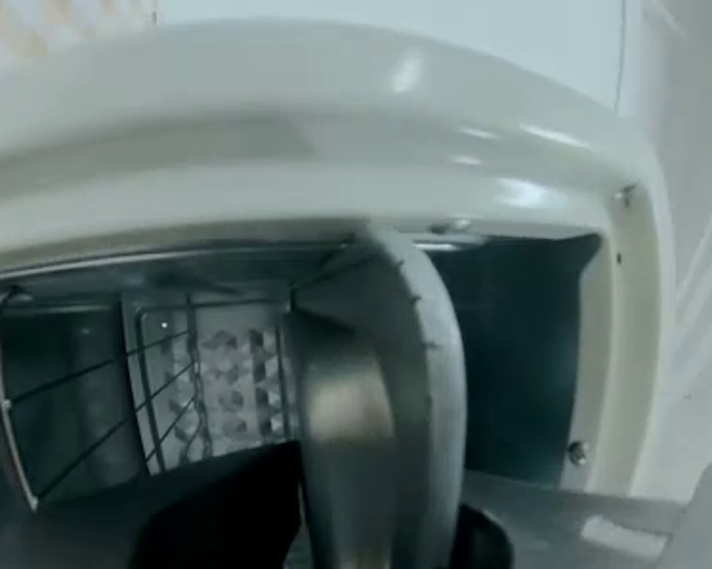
What distance is there between pixel (98, 526) and pixel (277, 390)?
[A] 88.1cm
[B] 57.1cm
[C] 37.0cm
[D] 24.0cm
-> [D]
Which is closest to the camera between pixel (167, 367) and pixel (98, 526)?
[A] pixel (98, 526)
[B] pixel (167, 367)
-> [A]
Using depth, how far is pixel (167, 367) from pixel (180, 480)?
[A] 35.7cm
[B] 22.3cm
-> [B]
what is distance between pixel (268, 415) and pixel (188, 333)
[A] 50.4cm
[B] 24.0cm
[C] 11.4cm
[D] 105.8cm
-> [C]
What's the depth to pixel (180, 480)?
[A] 5.6cm
[B] 10.2cm
-> [A]
Report the depth value at pixel (277, 390).
[A] 43.5cm
[B] 26.4cm
-> [B]
